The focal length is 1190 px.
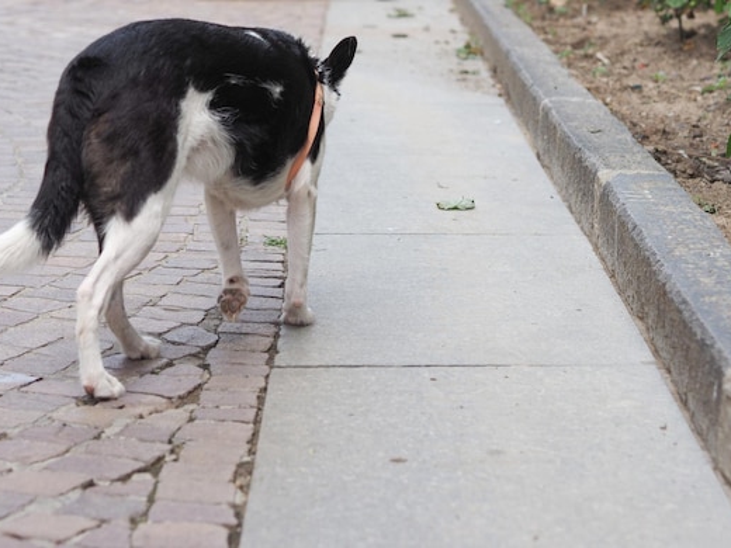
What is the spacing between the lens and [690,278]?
3.97 m

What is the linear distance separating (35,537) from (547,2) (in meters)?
10.1

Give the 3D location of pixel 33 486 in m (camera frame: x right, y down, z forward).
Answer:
(-0.90, 0.57, 3.22)

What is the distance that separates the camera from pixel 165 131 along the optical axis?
3.75 meters

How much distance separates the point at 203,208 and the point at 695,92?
142 inches

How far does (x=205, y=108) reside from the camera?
3.89 meters

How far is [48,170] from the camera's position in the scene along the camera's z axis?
12.5 feet

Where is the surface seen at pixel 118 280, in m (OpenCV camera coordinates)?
(-0.78, 0.02, 3.79)

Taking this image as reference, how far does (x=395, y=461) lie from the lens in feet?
11.2

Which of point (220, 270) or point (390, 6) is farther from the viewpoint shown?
point (390, 6)

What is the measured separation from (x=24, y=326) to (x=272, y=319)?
935 mm

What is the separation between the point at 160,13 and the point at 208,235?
7.32m

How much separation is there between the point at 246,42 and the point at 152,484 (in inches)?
62.9

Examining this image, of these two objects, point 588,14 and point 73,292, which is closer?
point 73,292

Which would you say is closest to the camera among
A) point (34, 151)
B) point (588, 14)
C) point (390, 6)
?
point (34, 151)

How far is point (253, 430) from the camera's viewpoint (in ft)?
12.0

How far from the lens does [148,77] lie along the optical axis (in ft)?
12.3

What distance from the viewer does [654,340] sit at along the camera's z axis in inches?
167

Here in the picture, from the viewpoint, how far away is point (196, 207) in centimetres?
628

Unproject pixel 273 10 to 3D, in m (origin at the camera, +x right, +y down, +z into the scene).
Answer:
(-1.02, -2.91, 13.16)

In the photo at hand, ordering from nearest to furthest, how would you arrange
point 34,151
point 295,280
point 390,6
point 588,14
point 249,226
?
1. point 295,280
2. point 249,226
3. point 34,151
4. point 588,14
5. point 390,6

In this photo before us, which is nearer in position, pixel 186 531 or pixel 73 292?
pixel 186 531

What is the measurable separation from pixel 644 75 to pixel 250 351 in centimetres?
536
